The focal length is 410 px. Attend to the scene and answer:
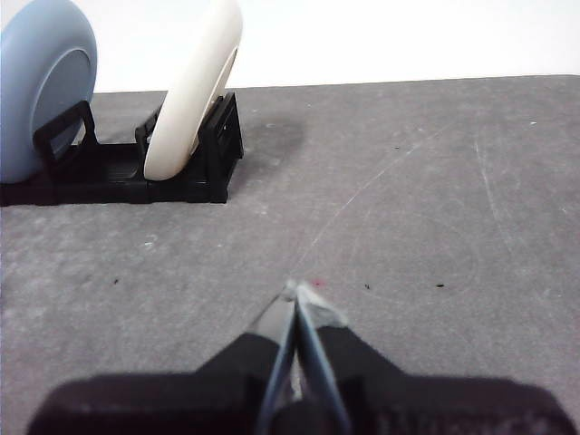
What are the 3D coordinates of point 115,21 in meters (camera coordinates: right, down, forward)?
(-0.313, -0.337, 0.707)

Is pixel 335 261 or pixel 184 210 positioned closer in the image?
pixel 335 261

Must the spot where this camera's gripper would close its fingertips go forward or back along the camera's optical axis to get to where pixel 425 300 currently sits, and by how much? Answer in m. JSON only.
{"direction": "forward", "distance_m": 0.153}

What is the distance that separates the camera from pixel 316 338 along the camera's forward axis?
0.093 meters

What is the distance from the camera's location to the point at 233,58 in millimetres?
391

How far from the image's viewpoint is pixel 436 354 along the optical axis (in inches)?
9.82

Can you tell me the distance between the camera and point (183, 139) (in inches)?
13.62

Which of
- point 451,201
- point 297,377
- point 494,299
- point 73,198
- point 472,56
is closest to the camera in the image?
point 297,377

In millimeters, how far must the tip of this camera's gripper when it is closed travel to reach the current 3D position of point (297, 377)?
108

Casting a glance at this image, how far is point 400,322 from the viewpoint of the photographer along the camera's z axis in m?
0.271

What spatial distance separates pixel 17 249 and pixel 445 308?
0.359 m

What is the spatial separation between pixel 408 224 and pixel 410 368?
15.0cm

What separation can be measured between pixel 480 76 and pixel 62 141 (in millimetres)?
657

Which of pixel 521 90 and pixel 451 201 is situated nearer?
pixel 451 201

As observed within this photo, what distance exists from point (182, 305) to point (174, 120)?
14.6cm

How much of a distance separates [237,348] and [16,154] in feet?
1.283

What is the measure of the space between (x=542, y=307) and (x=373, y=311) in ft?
0.366

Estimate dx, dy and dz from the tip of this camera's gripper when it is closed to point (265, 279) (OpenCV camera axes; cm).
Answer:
(-2.4, 2.3, 18.0)

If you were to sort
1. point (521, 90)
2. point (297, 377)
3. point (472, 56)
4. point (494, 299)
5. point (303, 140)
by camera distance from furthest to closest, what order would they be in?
point (472, 56) → point (521, 90) → point (303, 140) → point (494, 299) → point (297, 377)

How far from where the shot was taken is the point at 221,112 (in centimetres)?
39.9

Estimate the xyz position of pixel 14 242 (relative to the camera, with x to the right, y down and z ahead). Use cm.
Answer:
(-25.7, 2.4, 37.2)

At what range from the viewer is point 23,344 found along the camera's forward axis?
0.273 metres

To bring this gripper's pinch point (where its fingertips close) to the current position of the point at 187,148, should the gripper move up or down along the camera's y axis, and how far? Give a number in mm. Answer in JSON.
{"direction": "up", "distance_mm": 87}

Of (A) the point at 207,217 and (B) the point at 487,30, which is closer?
(A) the point at 207,217

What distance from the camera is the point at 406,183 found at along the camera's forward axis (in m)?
0.423

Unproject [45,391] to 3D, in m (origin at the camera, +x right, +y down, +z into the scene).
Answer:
(-0.149, 0.104, 0.242)

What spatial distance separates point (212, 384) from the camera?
56mm
